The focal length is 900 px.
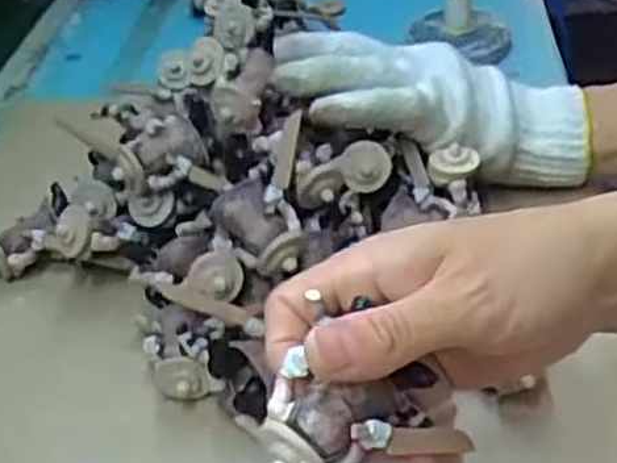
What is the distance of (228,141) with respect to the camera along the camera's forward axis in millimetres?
491

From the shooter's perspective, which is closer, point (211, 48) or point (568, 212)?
point (568, 212)

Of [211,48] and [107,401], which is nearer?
[107,401]

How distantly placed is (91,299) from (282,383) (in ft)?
0.763

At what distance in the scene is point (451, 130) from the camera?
494 mm

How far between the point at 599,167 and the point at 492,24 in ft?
0.750

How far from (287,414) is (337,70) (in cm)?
24.5

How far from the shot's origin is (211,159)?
48.9cm

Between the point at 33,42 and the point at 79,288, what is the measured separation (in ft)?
1.208

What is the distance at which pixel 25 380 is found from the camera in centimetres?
45.5

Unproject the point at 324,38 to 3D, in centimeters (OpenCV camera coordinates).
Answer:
(0.9, -11.0, 51.2)

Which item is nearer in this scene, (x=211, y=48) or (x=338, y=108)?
(x=338, y=108)

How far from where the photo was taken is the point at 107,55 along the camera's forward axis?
29.40 inches

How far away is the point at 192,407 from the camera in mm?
431

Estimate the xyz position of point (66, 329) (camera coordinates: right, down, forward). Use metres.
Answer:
(-0.128, 0.052, 0.482)

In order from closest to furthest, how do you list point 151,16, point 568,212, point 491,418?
point 568,212 → point 491,418 → point 151,16

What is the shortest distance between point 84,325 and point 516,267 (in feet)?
0.882

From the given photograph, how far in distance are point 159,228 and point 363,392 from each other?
23.7 cm

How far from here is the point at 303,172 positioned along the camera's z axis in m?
0.453

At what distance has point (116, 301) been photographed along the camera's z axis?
0.488 m

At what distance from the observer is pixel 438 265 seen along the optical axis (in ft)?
0.973

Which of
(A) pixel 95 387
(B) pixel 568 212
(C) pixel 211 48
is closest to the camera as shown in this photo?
(B) pixel 568 212

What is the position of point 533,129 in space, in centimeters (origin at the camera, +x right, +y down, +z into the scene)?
(12.9, -5.9, 51.2)
